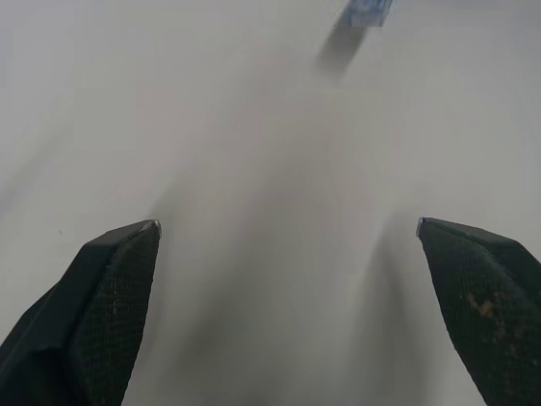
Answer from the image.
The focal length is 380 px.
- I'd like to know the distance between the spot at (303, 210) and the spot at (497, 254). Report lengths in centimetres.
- About 6.4 centimetres.
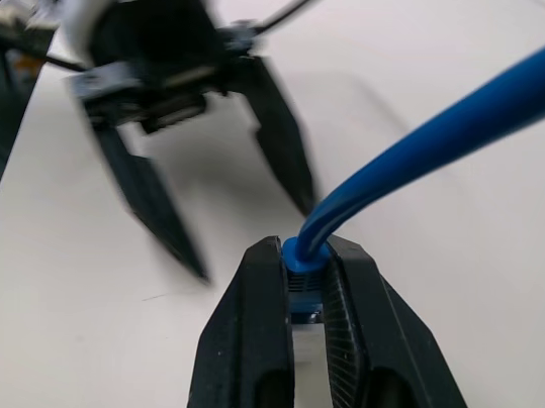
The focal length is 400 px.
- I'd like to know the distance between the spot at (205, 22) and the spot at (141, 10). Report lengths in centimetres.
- About 2.4 centimetres.
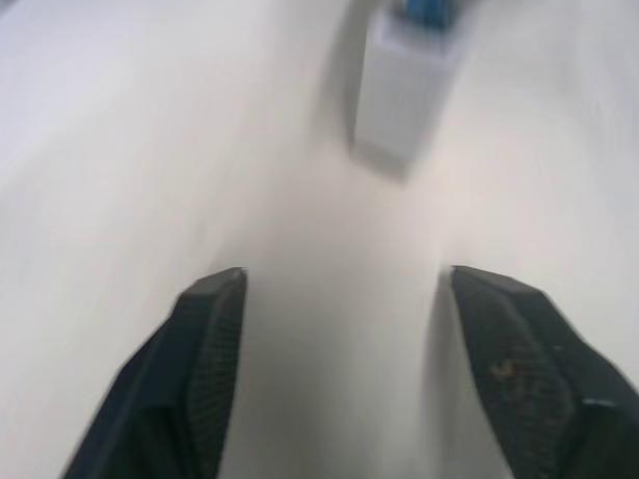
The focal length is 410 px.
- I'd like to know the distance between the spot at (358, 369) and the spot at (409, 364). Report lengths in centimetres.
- About 1.2 centimetres.
